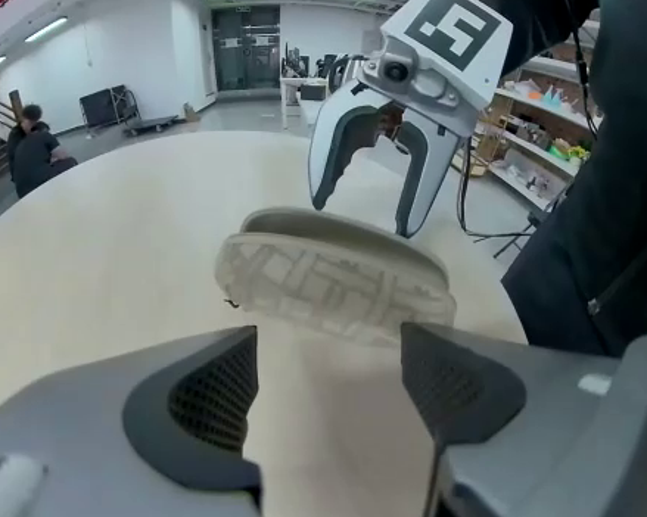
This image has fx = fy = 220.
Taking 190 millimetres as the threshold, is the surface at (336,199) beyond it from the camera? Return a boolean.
true
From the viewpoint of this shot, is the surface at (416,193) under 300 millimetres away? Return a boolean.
true
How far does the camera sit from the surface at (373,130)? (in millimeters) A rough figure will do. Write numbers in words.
one hundred ninety millimetres
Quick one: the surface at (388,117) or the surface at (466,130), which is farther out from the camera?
the surface at (388,117)
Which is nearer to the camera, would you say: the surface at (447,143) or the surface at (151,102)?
the surface at (447,143)
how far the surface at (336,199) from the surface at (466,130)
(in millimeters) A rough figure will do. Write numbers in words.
two hundred four millimetres
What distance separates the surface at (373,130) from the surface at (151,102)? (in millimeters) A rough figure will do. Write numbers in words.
five thousand two hundred sixty-two millimetres
